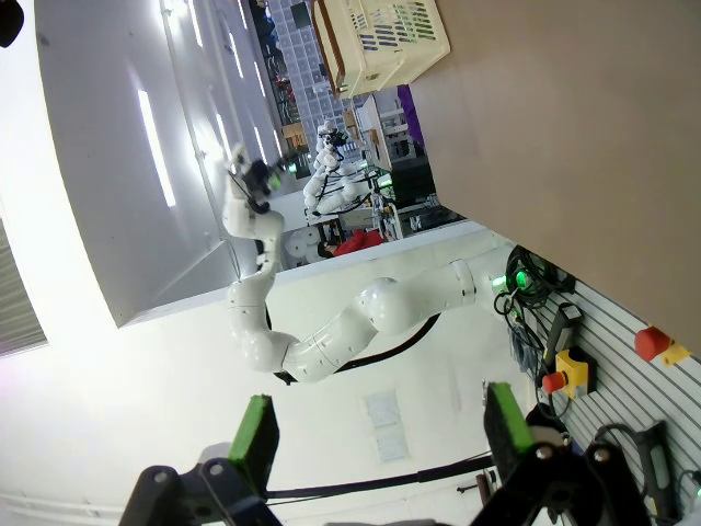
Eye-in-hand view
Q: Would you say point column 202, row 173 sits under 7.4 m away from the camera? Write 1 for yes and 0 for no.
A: 1
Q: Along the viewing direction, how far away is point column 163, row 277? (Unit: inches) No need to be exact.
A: 103 in.
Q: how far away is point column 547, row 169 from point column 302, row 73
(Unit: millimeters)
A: I get 5618 mm.
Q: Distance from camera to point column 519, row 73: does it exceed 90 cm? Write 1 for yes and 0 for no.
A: 0
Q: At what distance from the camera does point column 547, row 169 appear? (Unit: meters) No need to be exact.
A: Close to 0.45 m.
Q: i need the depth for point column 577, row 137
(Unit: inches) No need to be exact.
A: About 14 in from the camera.
